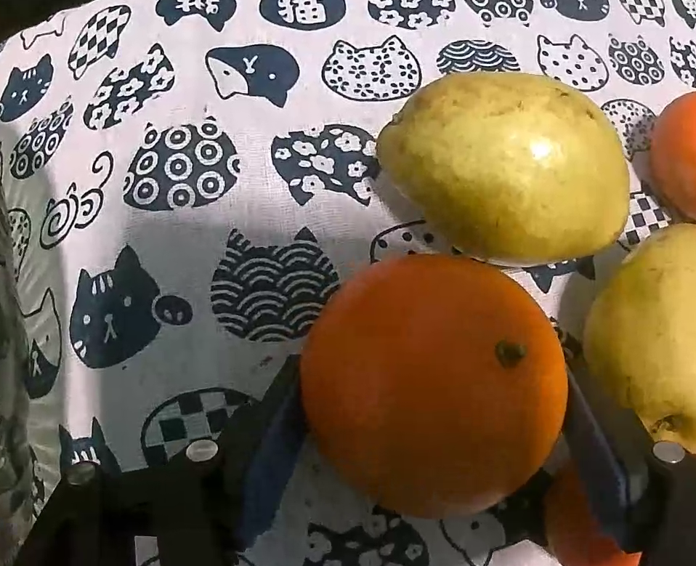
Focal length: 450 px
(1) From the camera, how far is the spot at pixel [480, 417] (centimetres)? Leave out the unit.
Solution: 7.9
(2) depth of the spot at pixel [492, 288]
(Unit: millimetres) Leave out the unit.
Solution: 93
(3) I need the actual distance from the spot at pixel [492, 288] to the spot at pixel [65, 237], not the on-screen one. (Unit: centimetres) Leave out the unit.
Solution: 14.2
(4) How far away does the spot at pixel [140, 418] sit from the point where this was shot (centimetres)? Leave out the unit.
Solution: 11.4
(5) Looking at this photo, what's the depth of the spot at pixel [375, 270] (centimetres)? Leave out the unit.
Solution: 10.2
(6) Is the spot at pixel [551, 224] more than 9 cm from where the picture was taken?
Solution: yes
